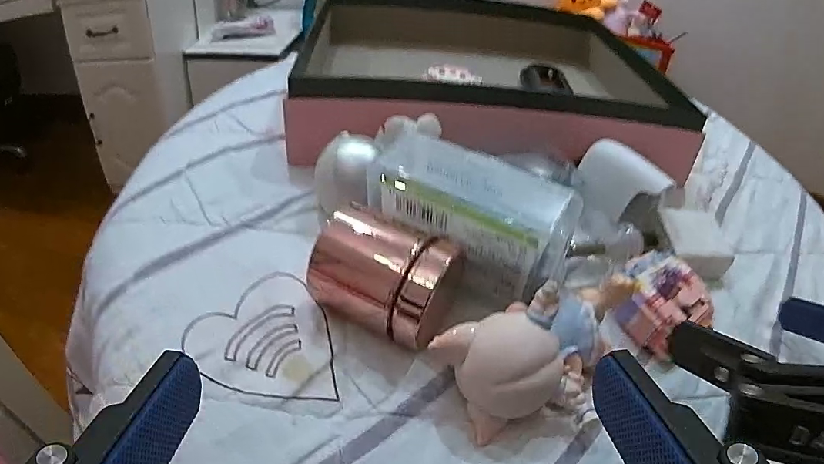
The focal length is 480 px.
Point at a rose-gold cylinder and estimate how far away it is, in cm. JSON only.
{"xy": [388, 275], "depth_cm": 17.4}
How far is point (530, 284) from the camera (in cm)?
18.8
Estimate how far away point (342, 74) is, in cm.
39.5
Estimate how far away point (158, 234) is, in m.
0.23
